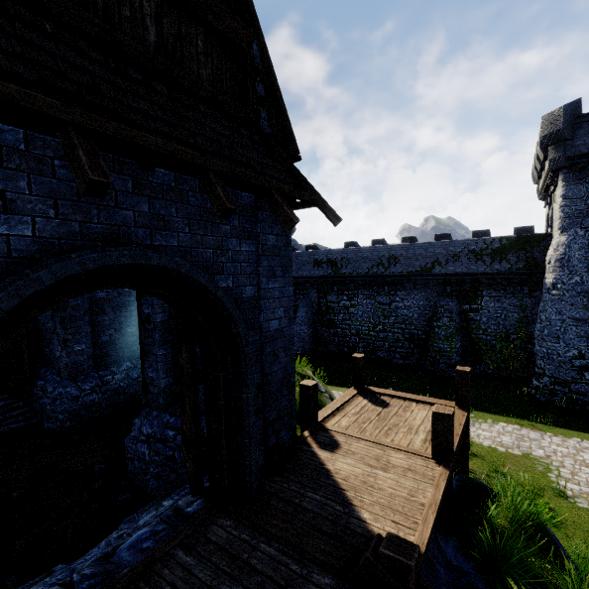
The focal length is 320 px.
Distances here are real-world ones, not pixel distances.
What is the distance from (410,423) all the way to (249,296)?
5390 millimetres

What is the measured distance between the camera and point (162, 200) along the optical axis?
3.88 meters

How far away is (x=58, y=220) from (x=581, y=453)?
18.6m

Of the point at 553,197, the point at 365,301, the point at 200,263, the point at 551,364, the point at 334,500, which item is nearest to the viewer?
the point at 200,263

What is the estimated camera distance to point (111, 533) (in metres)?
5.74

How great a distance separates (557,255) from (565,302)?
9.22ft

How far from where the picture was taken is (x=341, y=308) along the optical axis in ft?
100

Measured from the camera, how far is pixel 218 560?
396 centimetres

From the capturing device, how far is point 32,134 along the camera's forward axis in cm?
285

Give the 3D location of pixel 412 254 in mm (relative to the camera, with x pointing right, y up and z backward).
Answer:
(9647, 3274, -26009)

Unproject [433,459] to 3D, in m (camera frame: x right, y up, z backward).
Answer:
(2.65, -3.14, -5.93)

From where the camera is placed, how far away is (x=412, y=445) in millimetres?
6713

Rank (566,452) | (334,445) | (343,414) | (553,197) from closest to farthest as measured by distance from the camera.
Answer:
(334,445), (343,414), (566,452), (553,197)

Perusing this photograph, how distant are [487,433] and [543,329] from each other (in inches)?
342

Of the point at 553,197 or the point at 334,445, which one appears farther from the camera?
the point at 553,197

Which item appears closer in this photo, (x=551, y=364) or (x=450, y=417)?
(x=450, y=417)

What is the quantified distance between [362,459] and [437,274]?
21.9 metres

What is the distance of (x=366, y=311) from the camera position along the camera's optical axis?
29.1 meters

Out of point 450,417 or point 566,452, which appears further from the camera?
point 566,452

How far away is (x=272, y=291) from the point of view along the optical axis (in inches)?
219

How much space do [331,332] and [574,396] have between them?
18.7m

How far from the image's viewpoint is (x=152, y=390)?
7380mm

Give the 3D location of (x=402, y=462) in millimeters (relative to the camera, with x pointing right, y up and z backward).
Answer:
(2034, -3182, -5904)
